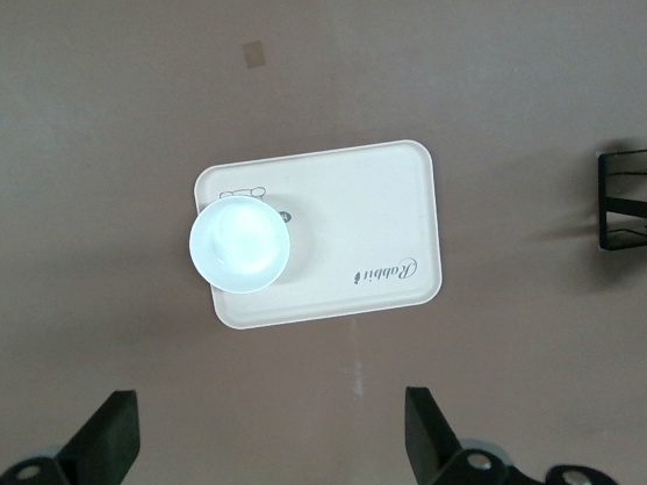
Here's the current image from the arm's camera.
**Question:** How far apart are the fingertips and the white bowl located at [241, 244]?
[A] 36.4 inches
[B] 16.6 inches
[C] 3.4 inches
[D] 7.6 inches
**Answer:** B

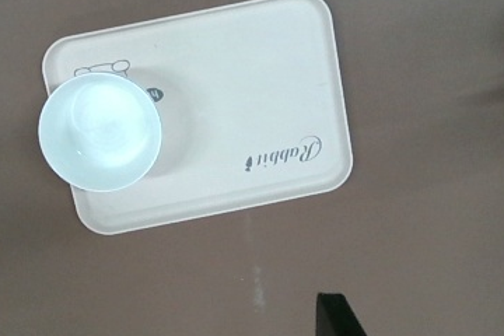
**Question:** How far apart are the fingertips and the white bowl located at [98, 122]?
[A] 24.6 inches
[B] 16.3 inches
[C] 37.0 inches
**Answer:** B

